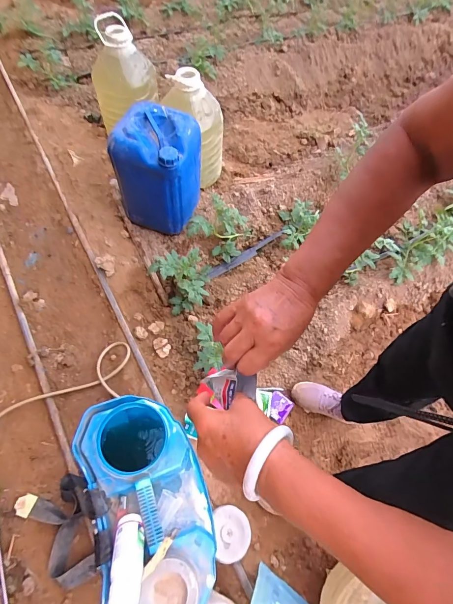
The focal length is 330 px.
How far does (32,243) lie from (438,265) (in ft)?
5.450

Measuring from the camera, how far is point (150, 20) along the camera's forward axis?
7.069 ft

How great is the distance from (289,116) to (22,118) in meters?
1.452

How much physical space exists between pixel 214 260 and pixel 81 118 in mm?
1051

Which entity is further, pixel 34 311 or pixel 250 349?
pixel 34 311

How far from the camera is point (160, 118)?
110.5 cm

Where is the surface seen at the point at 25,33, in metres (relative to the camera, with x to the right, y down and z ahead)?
(-1.117, -1.494, 1.820)

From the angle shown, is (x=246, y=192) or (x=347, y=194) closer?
(x=347, y=194)

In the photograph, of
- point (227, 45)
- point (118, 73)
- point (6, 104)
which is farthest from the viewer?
point (227, 45)

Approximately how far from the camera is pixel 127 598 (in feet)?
1.478

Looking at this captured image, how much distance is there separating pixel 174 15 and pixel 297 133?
121.7cm

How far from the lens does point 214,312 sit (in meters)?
1.234

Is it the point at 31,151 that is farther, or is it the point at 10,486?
the point at 31,151

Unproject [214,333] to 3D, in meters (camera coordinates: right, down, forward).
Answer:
(-0.015, 0.041, 0.420)

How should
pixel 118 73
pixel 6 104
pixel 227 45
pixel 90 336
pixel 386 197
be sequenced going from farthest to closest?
1. pixel 227 45
2. pixel 6 104
3. pixel 118 73
4. pixel 90 336
5. pixel 386 197

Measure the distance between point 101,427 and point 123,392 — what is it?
1.527 ft

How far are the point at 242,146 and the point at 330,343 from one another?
1183 millimetres

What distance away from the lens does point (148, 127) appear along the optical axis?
1.086 m

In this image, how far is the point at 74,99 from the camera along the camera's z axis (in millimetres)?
1705

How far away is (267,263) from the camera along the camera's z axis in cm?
135.1

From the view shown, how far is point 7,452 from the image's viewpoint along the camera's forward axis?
92.7 cm

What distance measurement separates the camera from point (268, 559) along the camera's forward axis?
2.962 feet

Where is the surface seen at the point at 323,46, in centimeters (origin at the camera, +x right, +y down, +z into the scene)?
(65.3, -173.1, 221.8)
